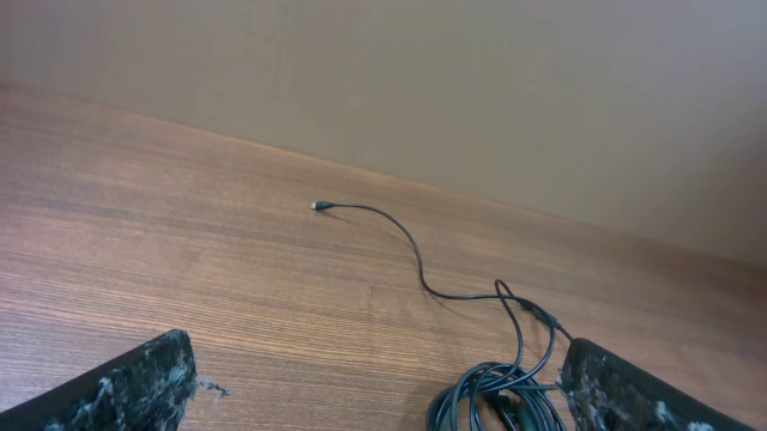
<question>Relative to my fingertips, how far to the side is the small plug at [320, 205]?</question>
<answer>left 7.9 cm</answer>
<question>From the fingertips, how far forward (along the gripper axis) is the small plug at [320, 205]?</question>
<answer>36.7 cm</answer>
